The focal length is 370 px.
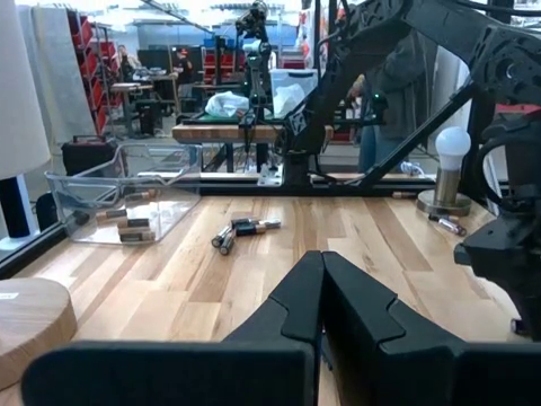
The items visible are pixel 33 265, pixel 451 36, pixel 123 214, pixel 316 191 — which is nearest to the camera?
pixel 451 36

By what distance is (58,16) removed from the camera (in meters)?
3.748

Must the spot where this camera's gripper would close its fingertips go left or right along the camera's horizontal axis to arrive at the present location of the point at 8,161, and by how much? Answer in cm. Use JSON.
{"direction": "left", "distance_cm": 21.0}

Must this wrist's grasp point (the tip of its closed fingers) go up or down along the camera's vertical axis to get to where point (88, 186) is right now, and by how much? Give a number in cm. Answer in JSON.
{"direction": "up", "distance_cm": 4.4}

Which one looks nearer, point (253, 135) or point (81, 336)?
point (81, 336)

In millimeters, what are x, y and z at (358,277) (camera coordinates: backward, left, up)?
(-84, -21, -18)

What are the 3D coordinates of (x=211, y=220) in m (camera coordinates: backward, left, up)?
(-0.656, 0.104, -0.031)

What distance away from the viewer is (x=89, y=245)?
565mm

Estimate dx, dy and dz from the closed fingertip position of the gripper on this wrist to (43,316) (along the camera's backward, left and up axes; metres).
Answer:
(-0.233, 0.223, -0.083)

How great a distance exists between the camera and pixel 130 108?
468.7 centimetres

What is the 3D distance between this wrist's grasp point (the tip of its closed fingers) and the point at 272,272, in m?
0.378

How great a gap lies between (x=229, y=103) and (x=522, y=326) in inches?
73.38

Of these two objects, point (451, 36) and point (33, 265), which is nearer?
point (451, 36)

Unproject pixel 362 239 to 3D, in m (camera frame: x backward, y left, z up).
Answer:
(-0.565, -0.144, -0.057)

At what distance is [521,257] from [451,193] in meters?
0.415

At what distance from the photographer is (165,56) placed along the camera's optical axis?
4.704 meters

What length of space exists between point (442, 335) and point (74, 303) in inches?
17.75

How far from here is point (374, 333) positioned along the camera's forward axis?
0.060 m

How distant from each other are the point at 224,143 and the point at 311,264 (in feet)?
6.077

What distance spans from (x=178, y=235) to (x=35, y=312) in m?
0.264

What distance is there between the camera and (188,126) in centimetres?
182.7

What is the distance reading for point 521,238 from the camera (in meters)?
0.279

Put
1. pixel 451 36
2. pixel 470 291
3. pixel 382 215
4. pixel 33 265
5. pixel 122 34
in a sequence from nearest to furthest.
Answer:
pixel 451 36
pixel 470 291
pixel 33 265
pixel 382 215
pixel 122 34

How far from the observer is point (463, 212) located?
64.2 cm

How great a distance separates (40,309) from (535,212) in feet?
1.480

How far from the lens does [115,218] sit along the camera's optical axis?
572 millimetres

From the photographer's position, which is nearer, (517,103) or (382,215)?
(517,103)
